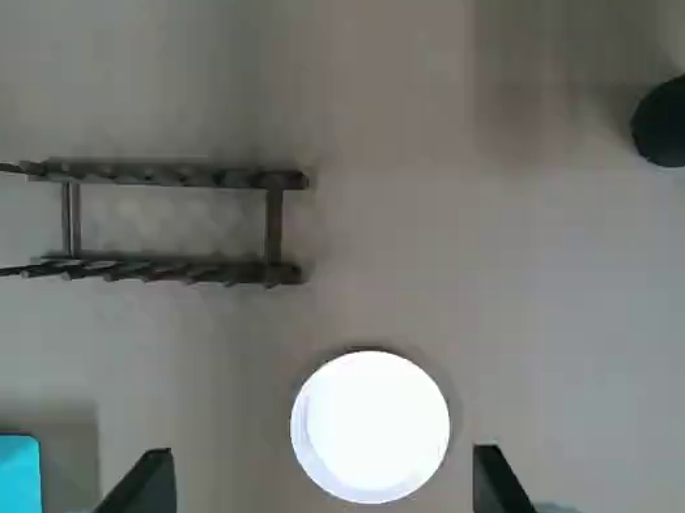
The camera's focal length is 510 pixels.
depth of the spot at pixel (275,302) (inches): 23
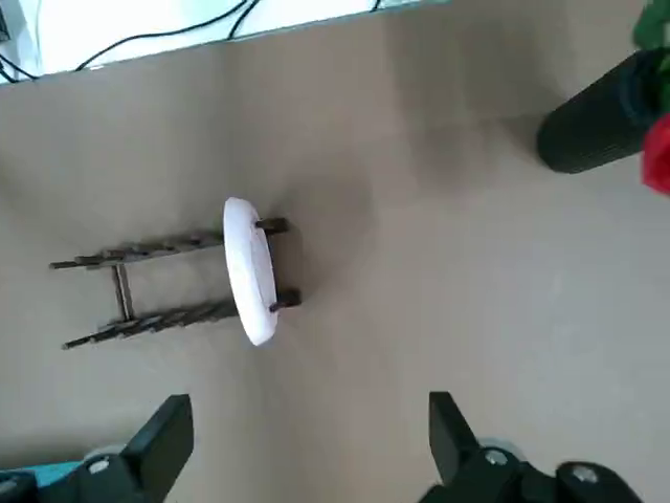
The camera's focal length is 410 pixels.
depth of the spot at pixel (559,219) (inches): 22
